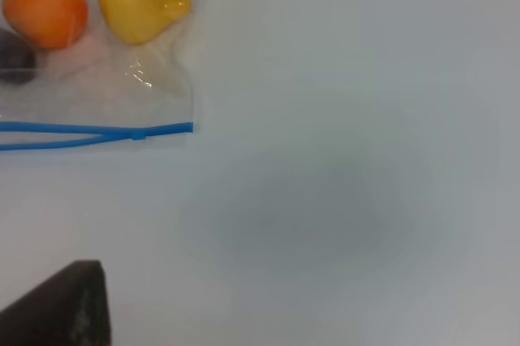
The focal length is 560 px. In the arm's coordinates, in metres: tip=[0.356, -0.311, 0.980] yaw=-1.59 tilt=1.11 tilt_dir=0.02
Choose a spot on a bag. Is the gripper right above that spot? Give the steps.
Bag: at (140, 88)
Spot straight below the gripper: below the image
Error right in the image ≈ -0.167 m
Error up in the image ≈ 0.341 m
Image right, in the arm's axes = (cos(yaw), sin(yaw)) = (cos(-1.59), sin(-1.59)) = (-0.019, -1.000)
Image up, in the arm's axes = (-sin(yaw), cos(yaw)) = (1.000, -0.019)
Move = error right × image right + error up × image up = -0.167 × (-0.019, -1.000) + 0.341 × (1.000, -0.019) = (0.344, 0.161) m
Goal = tip + move = (0.356, -0.311) + (0.344, 0.161) = (0.700, -0.150) m
Length of the move = √(0.344² + 0.161²) = 0.380 m
Lined up (within 0.02 m)? 0.380 ≥ 0.02, so no
